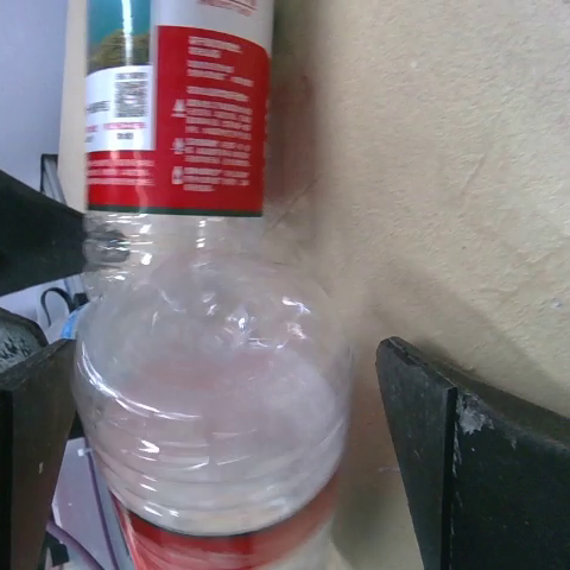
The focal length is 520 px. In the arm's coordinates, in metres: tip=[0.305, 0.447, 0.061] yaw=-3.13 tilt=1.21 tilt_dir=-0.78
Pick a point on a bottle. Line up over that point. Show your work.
Bottle: pixel (215, 371)
Where the gripper would land: (228, 346)
Offset right in the image ≈ 0.016 m, ignoring height (the point only appears left of the landing spot because of the viewpoint)
Offset up in the image ≈ -0.001 m
Image right, in the arm's axes = (cos(yaw), sin(yaw)) = (cos(-3.13), sin(-3.13)) = (-1.000, -0.012)
Image up, in the arm's axes = (-sin(yaw), cos(yaw)) = (0.012, -1.000)
Move = offset right · image right + offset up · image up = 0.016 · (-1.000, -0.012) + (-0.001) · (0.012, -1.000) = (-0.016, 0.001) m
Target = tip + move = (0.305, 0.447) + (-0.016, 0.001) = (0.289, 0.448) m
Length of the move = √((-0.016)² + 0.001²) = 0.016 m
Lined up to begin with (within 0.02 m)? 0.016 < 0.02, so yes
